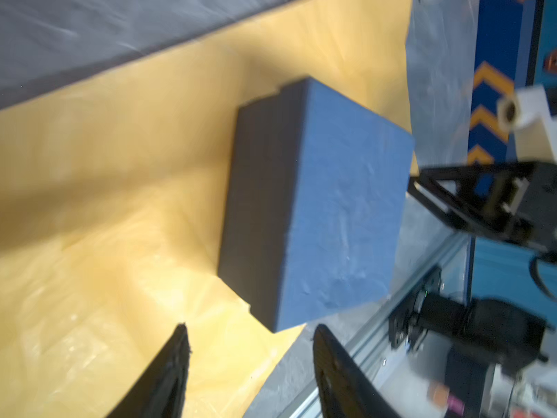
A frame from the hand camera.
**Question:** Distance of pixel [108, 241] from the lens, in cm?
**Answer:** About 13.2 cm

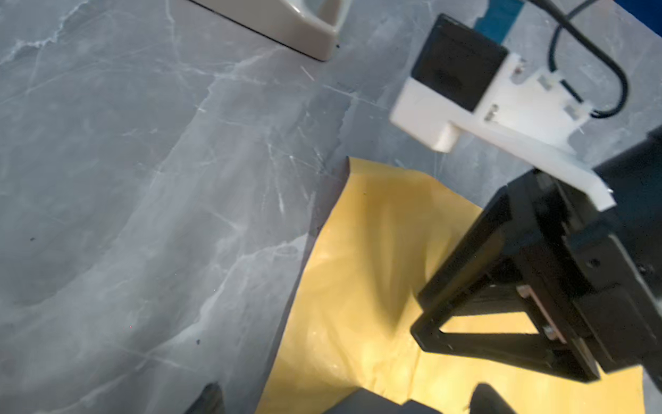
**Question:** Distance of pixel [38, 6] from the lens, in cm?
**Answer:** About 19.6 cm

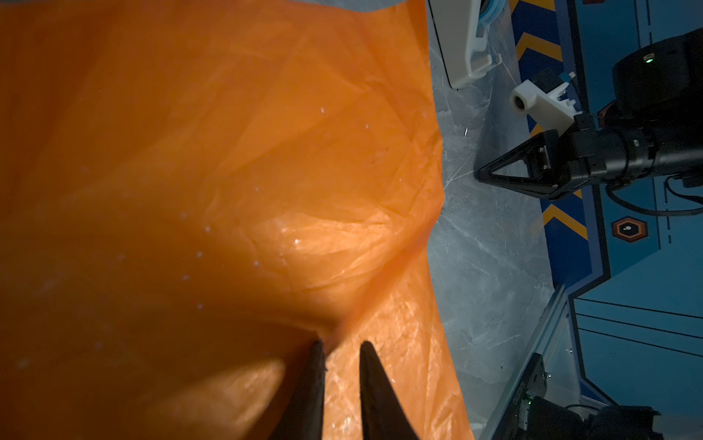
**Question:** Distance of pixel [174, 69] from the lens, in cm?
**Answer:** About 6.4 cm

